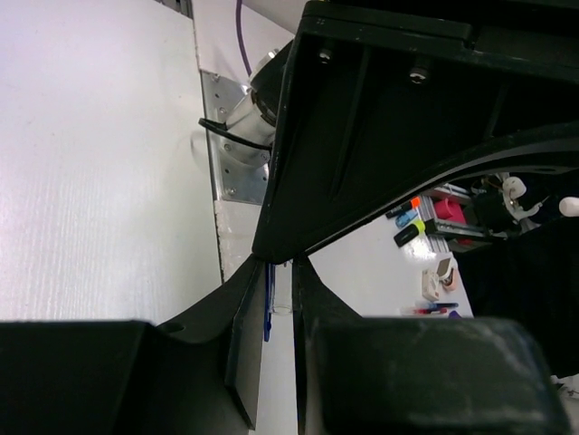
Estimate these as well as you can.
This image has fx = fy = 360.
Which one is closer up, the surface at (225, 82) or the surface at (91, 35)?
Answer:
surface at (91, 35)
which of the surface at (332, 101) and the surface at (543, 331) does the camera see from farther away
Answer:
surface at (543, 331)
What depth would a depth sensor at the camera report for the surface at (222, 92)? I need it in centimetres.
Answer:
50.7
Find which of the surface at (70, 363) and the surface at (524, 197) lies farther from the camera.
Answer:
surface at (524, 197)
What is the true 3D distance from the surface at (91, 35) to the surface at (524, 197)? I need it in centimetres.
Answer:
96.5
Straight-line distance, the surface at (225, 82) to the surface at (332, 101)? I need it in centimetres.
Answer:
45.1
